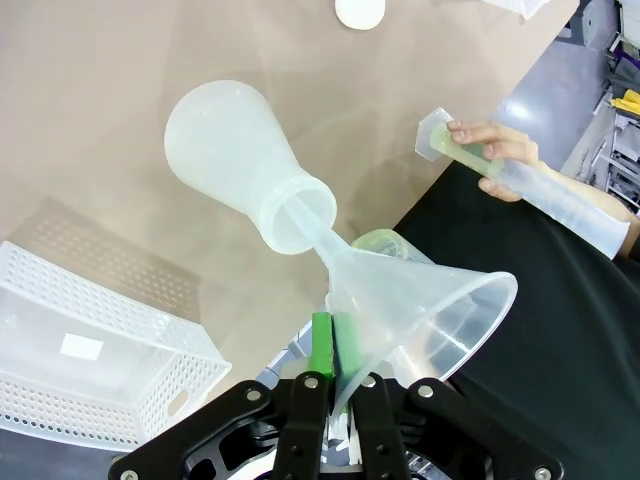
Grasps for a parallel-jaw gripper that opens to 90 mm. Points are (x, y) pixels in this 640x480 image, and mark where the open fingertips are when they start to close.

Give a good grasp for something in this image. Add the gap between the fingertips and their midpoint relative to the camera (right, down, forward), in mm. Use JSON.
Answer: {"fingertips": [[260, 253], [325, 168]], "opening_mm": 61, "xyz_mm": [-17, -19, 206]}

